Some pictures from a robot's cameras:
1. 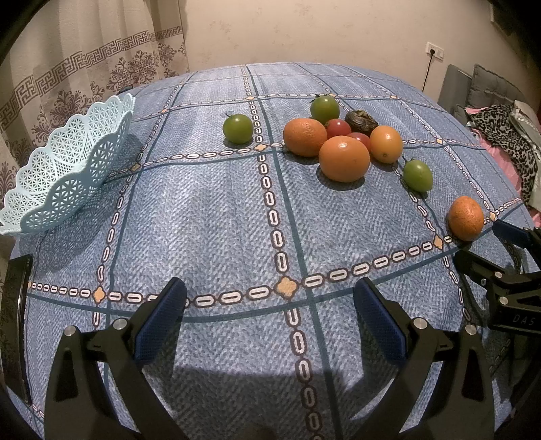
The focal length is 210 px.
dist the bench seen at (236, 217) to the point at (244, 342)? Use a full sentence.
The bench seen at (236, 217) and the point at (244, 342) are 81mm apart.
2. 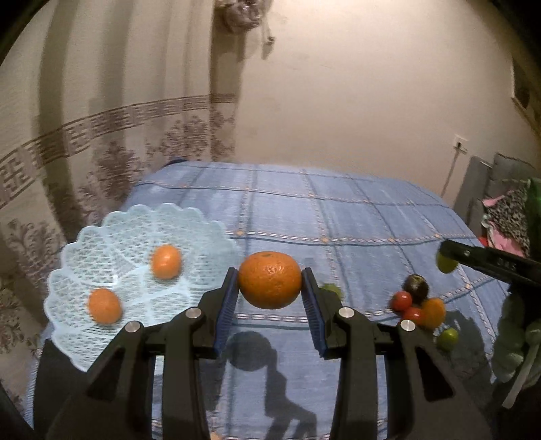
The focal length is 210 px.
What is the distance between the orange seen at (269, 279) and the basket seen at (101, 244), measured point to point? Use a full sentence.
The basket seen at (101, 244) lies at a distance from the orange seen at (269, 279) of about 233mm.
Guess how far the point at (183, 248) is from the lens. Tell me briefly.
Measured from the camera, the point at (183, 248) is 240mm away.
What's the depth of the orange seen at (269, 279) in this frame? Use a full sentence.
Seen from the camera, the orange seen at (269, 279) lies at a depth of 106mm.
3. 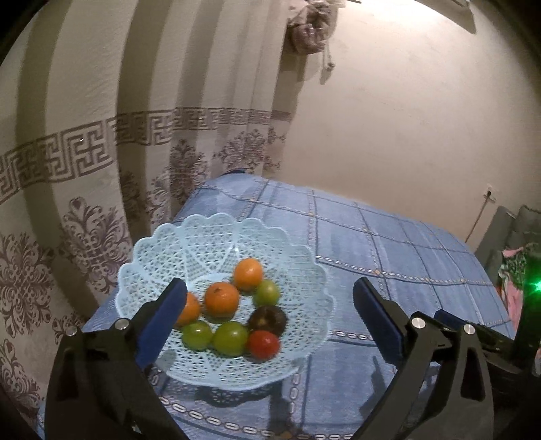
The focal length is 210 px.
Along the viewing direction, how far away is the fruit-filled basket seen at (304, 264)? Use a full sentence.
The fruit-filled basket seen at (304, 264) has a depth from the camera of 245mm.
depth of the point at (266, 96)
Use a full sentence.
The distance from the camera to the point at (266, 96) is 628mm.
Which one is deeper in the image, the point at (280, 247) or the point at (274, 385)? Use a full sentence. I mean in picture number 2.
As for the point at (274, 385) and the point at (280, 247), the farther away is the point at (280, 247).
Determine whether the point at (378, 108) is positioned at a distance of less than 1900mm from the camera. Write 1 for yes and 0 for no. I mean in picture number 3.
1
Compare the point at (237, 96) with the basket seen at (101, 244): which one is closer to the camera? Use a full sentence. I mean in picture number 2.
Checking the point at (237, 96) against the basket seen at (101, 244), the one with less depth is the basket seen at (101, 244).
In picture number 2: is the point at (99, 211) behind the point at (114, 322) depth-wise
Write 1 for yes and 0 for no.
1
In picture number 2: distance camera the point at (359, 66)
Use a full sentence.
The camera sees the point at (359, 66) at a depth of 800mm.
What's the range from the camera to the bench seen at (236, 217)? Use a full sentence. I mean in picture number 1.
The distance from the camera to the bench seen at (236, 217) is 141mm.
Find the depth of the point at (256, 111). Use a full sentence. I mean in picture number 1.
Relative to the camera, the point at (256, 111) sits at a depth of 233mm.
